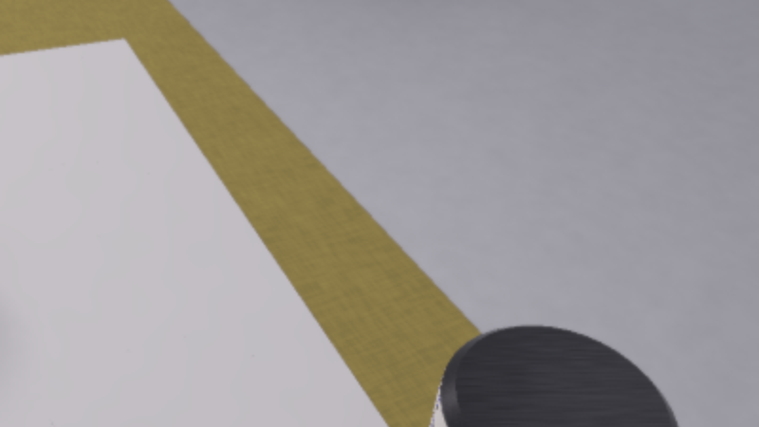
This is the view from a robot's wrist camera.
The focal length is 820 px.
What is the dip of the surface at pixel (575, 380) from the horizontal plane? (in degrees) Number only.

0

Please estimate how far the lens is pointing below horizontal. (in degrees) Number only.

36

